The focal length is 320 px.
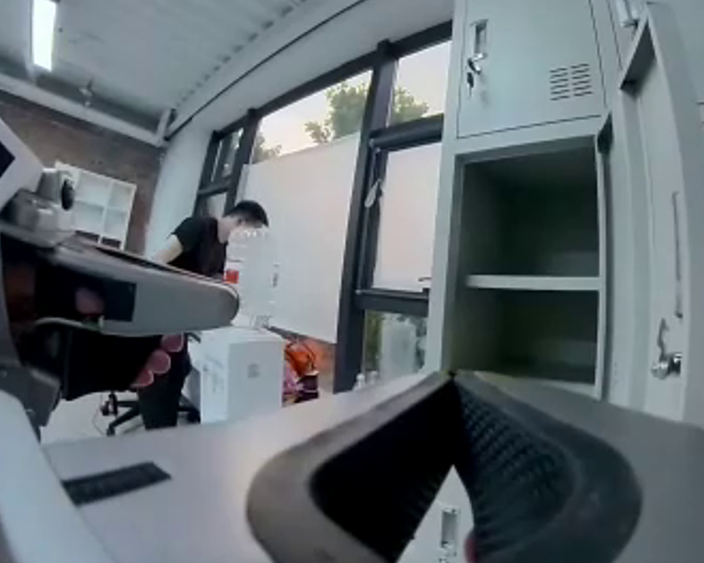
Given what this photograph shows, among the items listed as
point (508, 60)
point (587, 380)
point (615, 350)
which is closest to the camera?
point (615, 350)

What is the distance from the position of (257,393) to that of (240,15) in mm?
2463

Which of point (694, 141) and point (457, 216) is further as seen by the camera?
point (457, 216)

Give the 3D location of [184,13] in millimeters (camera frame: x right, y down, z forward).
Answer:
(-1452, -1890, 1972)

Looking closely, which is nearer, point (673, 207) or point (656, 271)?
point (673, 207)

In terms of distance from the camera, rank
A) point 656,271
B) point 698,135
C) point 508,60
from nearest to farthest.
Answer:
point 698,135 → point 656,271 → point 508,60

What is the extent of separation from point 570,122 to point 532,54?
0.528 ft

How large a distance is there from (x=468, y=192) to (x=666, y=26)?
45.1 cm

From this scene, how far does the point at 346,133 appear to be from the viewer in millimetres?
1906

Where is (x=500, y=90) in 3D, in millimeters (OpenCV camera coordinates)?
(237, -322, 438)

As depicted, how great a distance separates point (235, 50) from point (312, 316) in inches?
90.29

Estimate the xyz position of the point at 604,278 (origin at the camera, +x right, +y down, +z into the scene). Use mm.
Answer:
(308, 10, 322)

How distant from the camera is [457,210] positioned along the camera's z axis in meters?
0.51

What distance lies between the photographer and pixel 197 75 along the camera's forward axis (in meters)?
2.84

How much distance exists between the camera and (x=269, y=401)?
4.976 feet

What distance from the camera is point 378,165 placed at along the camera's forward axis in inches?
64.01

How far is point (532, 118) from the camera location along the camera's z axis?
39.8 centimetres

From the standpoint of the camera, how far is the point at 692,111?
0.357 feet

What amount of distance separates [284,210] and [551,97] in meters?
2.10

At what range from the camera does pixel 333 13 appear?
159.6 centimetres

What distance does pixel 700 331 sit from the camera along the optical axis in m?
0.12

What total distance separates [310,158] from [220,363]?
4.555ft

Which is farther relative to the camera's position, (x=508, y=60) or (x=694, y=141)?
(x=508, y=60)
